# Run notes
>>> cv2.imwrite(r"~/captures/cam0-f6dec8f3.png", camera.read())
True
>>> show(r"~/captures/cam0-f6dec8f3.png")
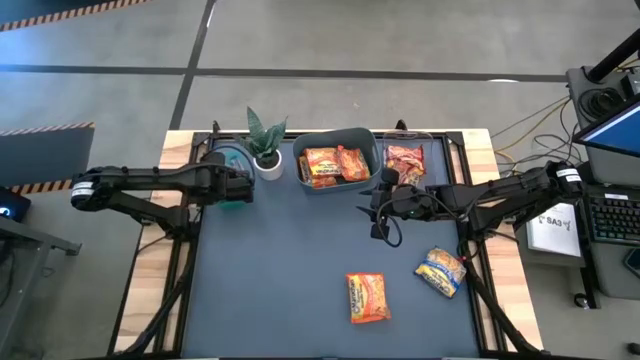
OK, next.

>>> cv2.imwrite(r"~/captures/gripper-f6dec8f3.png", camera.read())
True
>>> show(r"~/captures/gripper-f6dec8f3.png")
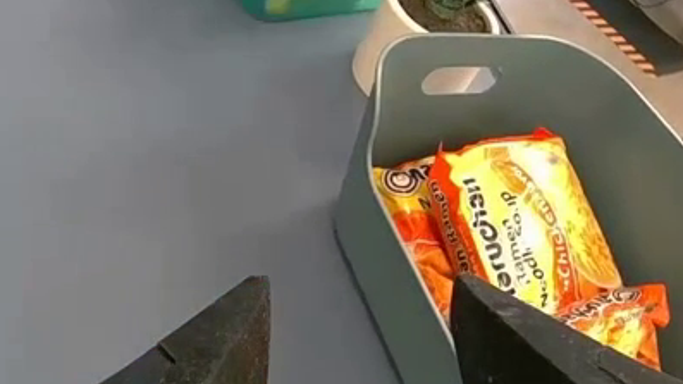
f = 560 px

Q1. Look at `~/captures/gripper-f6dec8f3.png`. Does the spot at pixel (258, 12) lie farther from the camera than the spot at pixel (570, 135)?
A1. yes

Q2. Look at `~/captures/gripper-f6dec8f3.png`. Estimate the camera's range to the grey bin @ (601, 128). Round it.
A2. 36 cm

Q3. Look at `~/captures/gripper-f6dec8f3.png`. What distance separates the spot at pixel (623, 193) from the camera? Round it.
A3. 36 cm

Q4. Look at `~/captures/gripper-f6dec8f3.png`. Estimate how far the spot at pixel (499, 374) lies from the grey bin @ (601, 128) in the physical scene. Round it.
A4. 32 cm

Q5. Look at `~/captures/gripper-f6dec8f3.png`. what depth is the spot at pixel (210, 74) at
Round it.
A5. 40 cm

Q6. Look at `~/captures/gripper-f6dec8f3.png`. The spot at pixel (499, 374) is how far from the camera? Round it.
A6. 9 cm

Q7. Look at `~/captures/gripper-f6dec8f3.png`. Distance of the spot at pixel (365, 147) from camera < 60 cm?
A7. yes

